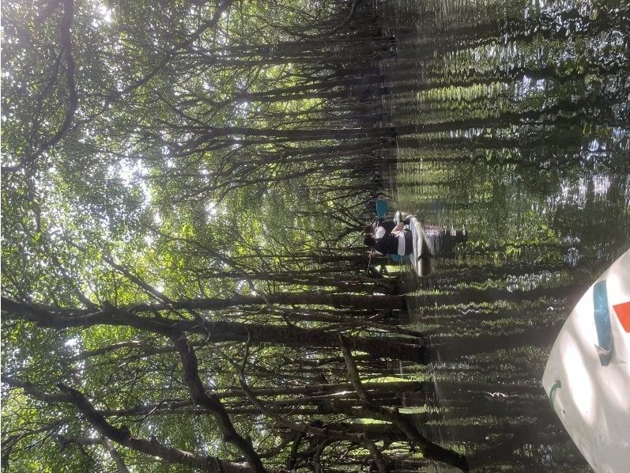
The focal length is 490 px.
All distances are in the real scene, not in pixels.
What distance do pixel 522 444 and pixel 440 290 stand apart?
256cm

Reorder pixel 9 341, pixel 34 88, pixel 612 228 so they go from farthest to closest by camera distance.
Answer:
1. pixel 34 88
2. pixel 9 341
3. pixel 612 228

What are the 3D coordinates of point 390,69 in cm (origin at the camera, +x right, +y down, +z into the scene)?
(160, -353, 1036)

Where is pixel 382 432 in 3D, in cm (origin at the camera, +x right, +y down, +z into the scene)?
(101, 291, 730)

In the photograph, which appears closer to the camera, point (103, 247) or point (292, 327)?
point (292, 327)

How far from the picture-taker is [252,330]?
641 cm

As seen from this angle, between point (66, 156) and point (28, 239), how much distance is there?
270cm

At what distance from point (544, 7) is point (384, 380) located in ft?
34.2

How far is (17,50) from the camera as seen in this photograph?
712 cm

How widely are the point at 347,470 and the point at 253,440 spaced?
7.34ft

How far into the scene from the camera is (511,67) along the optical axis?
3.30 m

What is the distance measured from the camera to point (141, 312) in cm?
791

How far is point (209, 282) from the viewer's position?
11.2 m

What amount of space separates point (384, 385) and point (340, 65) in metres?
8.09

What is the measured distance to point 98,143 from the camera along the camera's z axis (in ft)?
32.1

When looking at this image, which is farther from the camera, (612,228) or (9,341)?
(9,341)

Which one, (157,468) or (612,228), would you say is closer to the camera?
(612,228)

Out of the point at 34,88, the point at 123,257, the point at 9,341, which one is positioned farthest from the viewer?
the point at 123,257

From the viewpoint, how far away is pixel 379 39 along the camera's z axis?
36.3 ft

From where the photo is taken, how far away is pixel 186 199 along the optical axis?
466 inches

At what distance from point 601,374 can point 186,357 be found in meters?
4.81

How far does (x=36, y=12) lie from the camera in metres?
7.09

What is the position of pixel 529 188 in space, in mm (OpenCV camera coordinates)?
(1374, -307, 3143)
